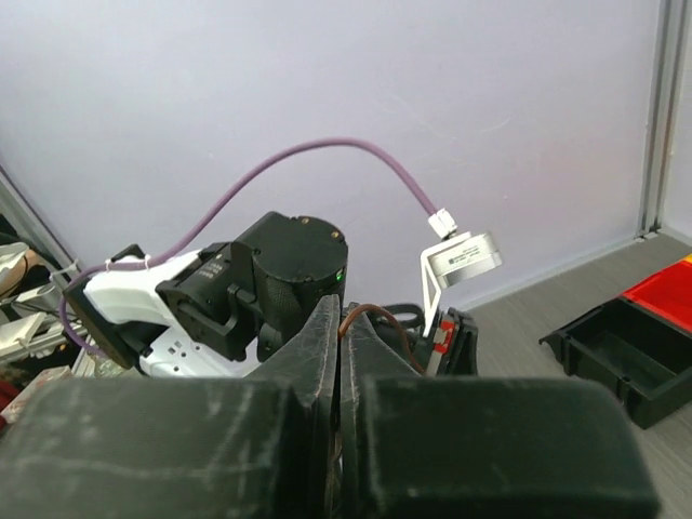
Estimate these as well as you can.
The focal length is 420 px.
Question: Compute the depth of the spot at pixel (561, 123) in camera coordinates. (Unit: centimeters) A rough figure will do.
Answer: The spot at pixel (561, 123) sits about 72 centimeters away.

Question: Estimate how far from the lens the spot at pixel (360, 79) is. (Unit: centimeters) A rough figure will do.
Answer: 62 centimeters.

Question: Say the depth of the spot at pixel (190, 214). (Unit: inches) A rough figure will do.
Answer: 26 inches.

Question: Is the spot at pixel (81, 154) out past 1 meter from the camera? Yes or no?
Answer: No.

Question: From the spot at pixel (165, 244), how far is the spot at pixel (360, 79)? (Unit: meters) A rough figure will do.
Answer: My estimate is 0.40 meters.

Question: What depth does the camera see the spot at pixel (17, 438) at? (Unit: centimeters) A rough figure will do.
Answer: I'd say 3 centimeters.

